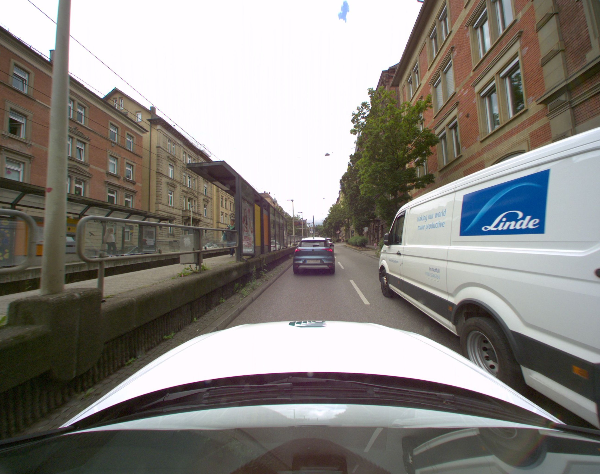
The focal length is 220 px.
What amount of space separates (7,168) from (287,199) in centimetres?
1937

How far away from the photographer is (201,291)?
156 inches

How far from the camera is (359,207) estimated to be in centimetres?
2482

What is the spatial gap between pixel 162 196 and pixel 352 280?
3106 cm

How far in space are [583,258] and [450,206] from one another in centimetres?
161

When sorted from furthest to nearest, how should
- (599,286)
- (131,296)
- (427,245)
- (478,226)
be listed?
1. (427,245)
2. (131,296)
3. (478,226)
4. (599,286)

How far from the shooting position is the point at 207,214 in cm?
4184

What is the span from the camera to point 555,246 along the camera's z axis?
1.65m

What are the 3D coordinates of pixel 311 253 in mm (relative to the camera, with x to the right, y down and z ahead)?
(294, 674, 8689)

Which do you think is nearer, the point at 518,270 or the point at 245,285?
the point at 518,270

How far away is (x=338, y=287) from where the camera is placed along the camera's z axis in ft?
22.5

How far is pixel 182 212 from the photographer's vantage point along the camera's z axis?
113 feet

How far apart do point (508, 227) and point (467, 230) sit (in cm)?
54

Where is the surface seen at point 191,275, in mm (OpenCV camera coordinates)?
(-2025, 711, 4042)

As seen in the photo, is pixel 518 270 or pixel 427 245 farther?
pixel 427 245

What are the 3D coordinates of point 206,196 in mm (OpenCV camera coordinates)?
(-18146, -7088, 41521)

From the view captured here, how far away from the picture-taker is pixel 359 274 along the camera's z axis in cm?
923

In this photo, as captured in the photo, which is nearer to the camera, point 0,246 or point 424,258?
point 424,258

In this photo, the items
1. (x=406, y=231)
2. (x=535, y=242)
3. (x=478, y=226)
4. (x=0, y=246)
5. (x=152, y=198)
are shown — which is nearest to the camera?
(x=535, y=242)

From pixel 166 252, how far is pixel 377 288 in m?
5.46

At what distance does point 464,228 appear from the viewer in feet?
8.70

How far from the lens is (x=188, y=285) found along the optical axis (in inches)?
142

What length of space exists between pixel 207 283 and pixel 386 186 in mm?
11485
